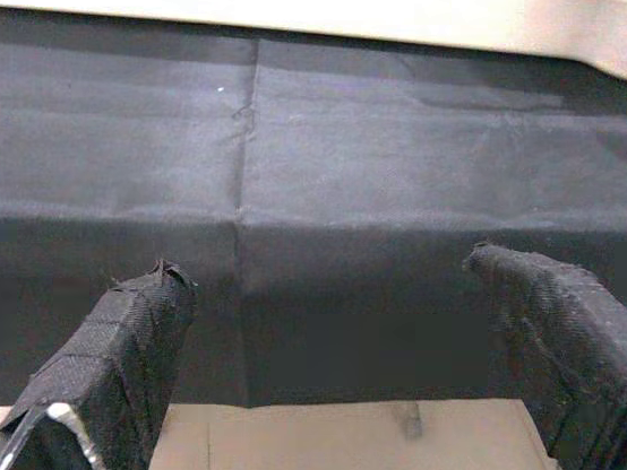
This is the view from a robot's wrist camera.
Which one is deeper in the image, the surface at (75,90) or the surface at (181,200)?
Farther: the surface at (75,90)

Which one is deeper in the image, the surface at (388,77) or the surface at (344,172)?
Farther: the surface at (388,77)

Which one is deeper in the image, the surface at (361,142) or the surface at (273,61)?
Farther: the surface at (273,61)

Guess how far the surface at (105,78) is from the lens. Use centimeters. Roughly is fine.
Roughly 28 cm.

